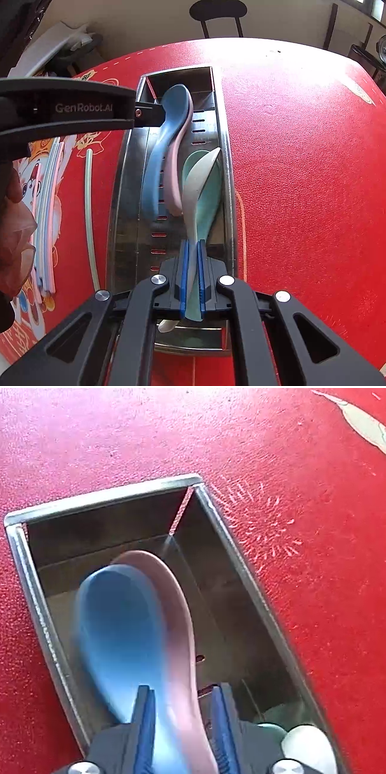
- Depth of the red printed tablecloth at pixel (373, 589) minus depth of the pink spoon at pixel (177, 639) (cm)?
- 9.2 cm
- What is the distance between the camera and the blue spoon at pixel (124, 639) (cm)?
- 16.0 cm
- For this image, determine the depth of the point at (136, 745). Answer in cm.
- 8.9 cm
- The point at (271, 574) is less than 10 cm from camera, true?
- no
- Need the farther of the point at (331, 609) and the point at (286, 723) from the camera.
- the point at (331, 609)
